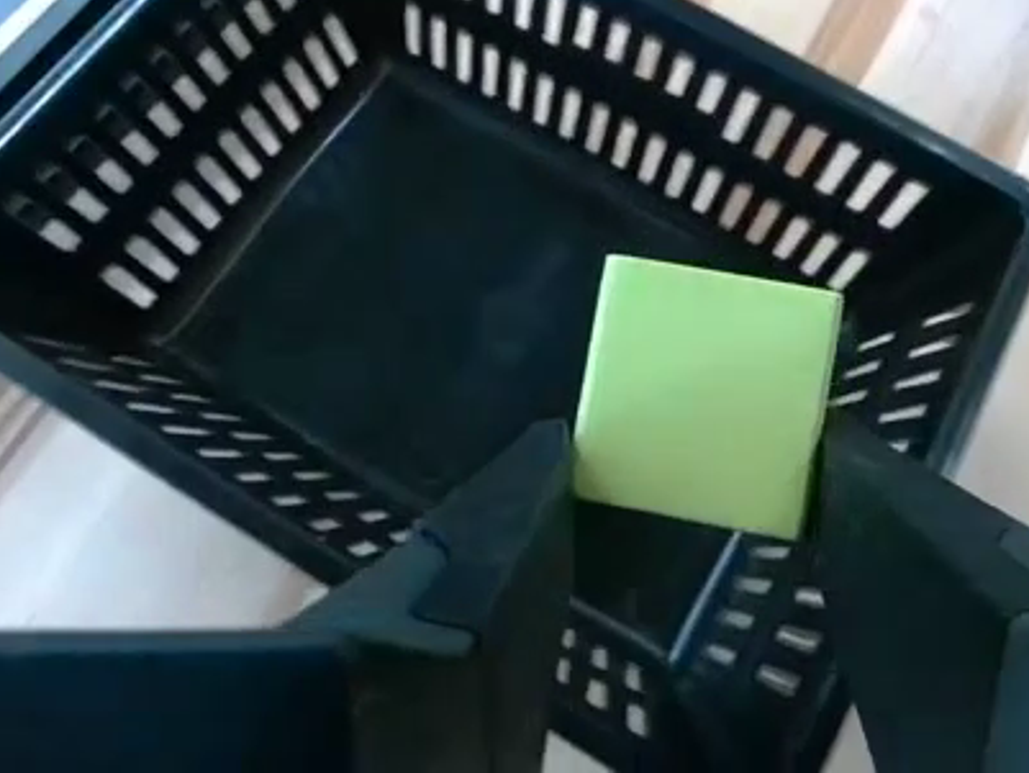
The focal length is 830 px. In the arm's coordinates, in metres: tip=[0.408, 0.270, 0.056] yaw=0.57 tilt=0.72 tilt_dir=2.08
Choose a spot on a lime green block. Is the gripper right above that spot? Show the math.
Lime green block: at (706, 383)
Where the gripper would land: (694, 463)
Error right in the image ≈ 0.000 m
Error up in the image ≈ 0.006 m
Image right, in the arm's axes = (cos(yaw), sin(yaw)) = (cos(0.57), sin(0.57)) = (0.842, 0.540)
Image up, in the arm's axes = (-sin(yaw), cos(yaw)) = (-0.540, 0.842)
Move = error right × image right + error up × image up = 0.000 × (0.842, 0.540) + 0.006 × (-0.540, 0.842) = (-0.003, 0.005) m
Goal = tip + move = (0.408, 0.270) + (-0.003, 0.005) = (0.405, 0.275) m
Length of the move = √((-0.003)² + 0.005²) = 0.006 m
Lined up (within 0.02 m)? 0.006 < 0.02, so yes
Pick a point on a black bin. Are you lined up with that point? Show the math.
Black bin: at (637, 93)
Where the gripper would land: (694, 463)
Error right in the image ≈ -0.005 m
Error up in the image ≈ 0.078 m
Image right, in the arm's axes = (cos(yaw), sin(yaw)) = (cos(0.57), sin(0.57)) = (0.842, 0.540)
Image up, in the arm's axes = (-sin(yaw), cos(yaw)) = (-0.540, 0.842)
Move = error right × image right + error up × image up = -0.005 × (0.842, 0.540) + 0.078 × (-0.540, 0.842) = (-0.046, 0.063) m
Goal = tip + move = (0.408, 0.270) + (-0.046, 0.063) = (0.362, 0.333) m
Length of the move = √((-0.046)² + 0.063²) = 0.078 m
Lined up (within 0.02 m)? 0.078 ≥ 0.02, so no
